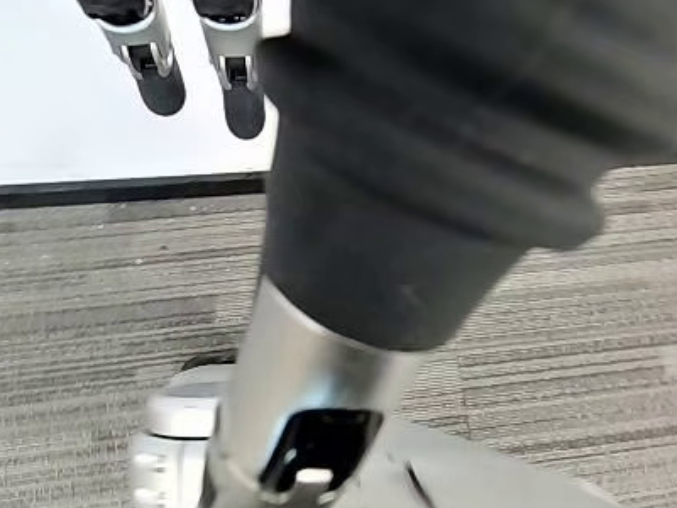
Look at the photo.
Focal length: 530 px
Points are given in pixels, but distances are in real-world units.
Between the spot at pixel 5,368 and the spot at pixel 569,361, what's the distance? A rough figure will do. My estimate is 59 cm.
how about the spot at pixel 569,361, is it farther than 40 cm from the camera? yes
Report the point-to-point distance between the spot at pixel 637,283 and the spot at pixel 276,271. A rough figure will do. Around 66 cm, point to point.
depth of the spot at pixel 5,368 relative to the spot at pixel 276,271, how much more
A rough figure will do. Just about 43 cm.
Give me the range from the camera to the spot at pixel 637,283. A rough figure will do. I'd estimate 64 cm.
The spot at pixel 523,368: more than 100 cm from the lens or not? no
